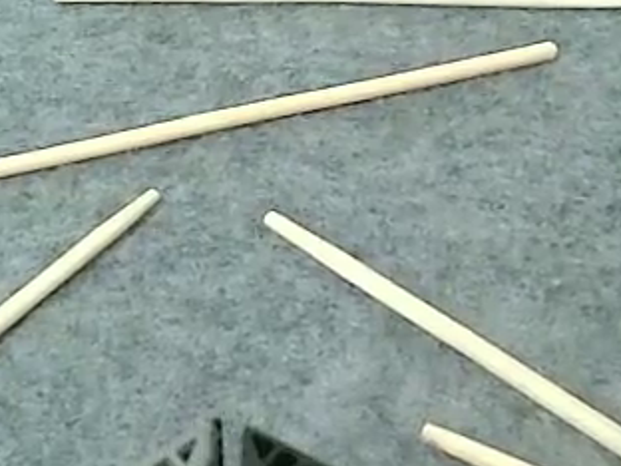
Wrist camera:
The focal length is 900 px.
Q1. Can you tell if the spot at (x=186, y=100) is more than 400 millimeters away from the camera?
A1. No

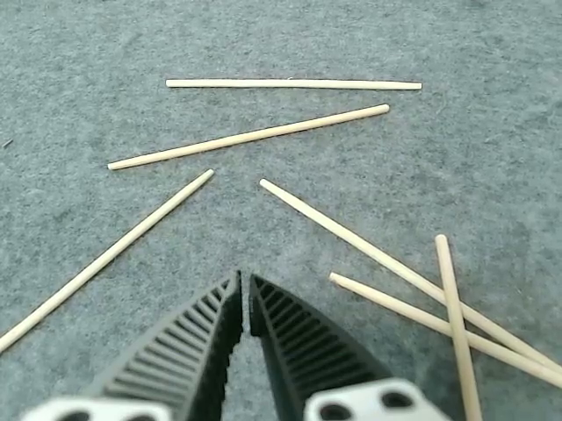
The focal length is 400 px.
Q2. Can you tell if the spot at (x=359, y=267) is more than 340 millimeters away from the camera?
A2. No

